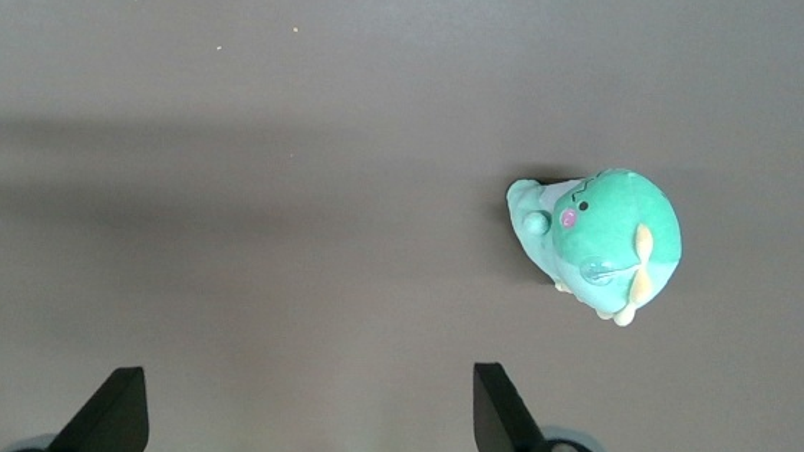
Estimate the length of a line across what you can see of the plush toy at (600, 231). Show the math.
Physical size ≈ 13.6 cm
Endpoints: (553, 184), (659, 290)
Apparent size = √((659 - 553)² + (290 - 184)²) = 150 px
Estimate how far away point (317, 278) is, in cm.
64.7
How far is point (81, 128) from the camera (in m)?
0.610
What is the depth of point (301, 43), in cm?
58.8
